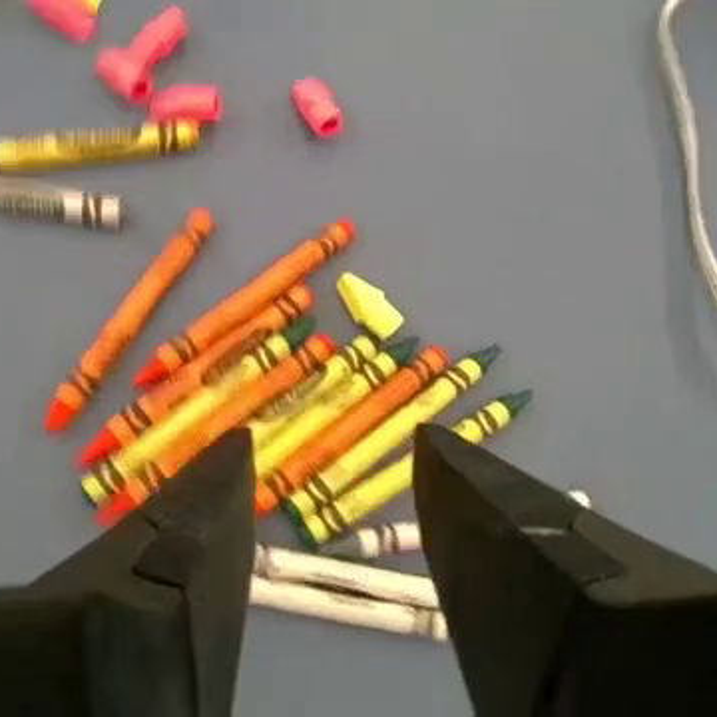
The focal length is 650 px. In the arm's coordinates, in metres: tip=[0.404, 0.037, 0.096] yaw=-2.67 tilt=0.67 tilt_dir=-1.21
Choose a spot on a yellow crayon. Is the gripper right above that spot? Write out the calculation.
Yellow crayon: at (333, 478)
Where the gripper would land: (281, 508)
Error right in the image ~ 0.017 m
Error up in the image ~ 0.008 m
Image right, in the arm's axes = (cos(yaw), sin(yaw)) = (cos(-2.67), sin(-2.67)) = (-0.891, -0.454)
Image up, in the arm's axes = (-sin(yaw), cos(yaw)) = (0.454, -0.891)
Move = error right * image right + error up * image up = 0.017 * (-0.891, -0.454) + 0.008 * (0.454, -0.891) = (-0.012, -0.015) m
Goal = tip + move = (0.404, 0.037) + (-0.012, -0.015) = (0.392, 0.022) m
Length of the move = sqrt((-0.012)**2 + (-0.015)**2) = 0.019 m
Lined up (within 0.02 m)? 0.019 < 0.02, so yes
